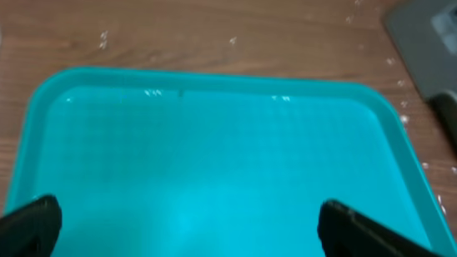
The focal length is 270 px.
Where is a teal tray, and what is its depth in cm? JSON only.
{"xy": [191, 163], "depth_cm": 26.6}
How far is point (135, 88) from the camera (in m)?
0.293
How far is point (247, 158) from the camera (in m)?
0.280
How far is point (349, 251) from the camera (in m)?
0.079
